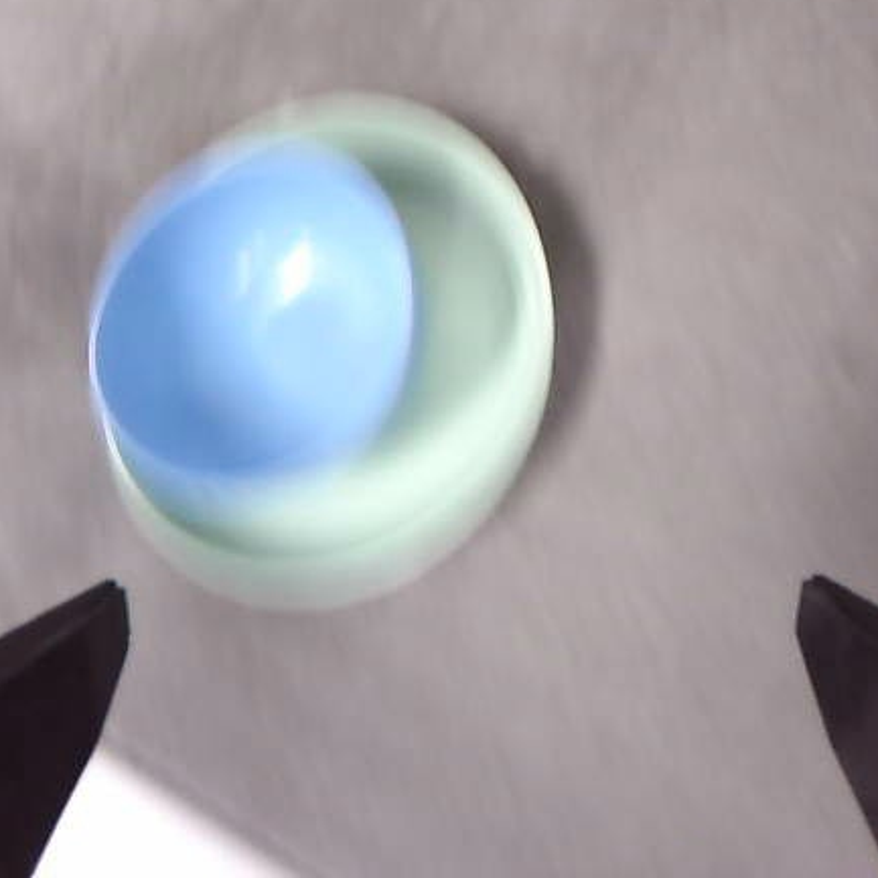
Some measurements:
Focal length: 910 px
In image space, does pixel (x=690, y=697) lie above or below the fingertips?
Pixel (x=690, y=697) appears below the fingertips in the image.
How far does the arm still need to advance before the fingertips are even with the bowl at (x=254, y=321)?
26.2cm ahead.
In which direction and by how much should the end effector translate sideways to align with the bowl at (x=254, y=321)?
From here, 8.7cm to the left.
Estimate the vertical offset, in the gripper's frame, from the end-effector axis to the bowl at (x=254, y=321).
The gripper should go 4.0cm down.
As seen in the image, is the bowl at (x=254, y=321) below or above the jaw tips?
In the image, the bowl at (x=254, y=321) is above the jaw tips.
